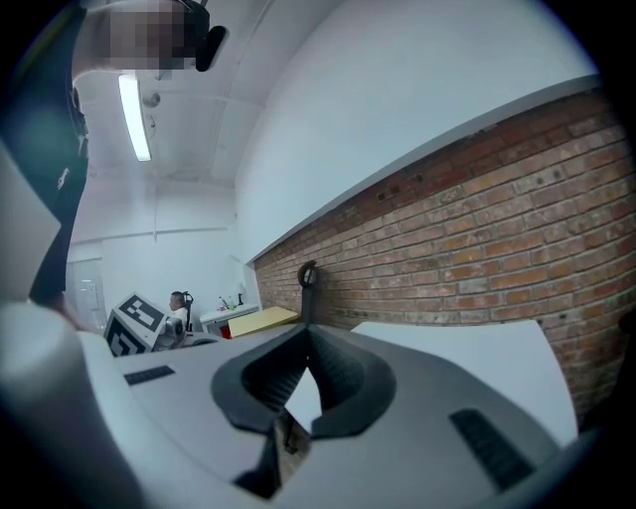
Which of the two, pixel (251, 325) or pixel (216, 260), is further from the camera? Tell me briefly.
The more distant is pixel (216, 260).
Find the distance between pixel (321, 353) and pixel (415, 290). Answer in m. Tell me briefly.
Best guess: 0.64 metres.
distance from camera to pixel (219, 151)? Answer in m. Tell me briefly.
1.69 metres or so.
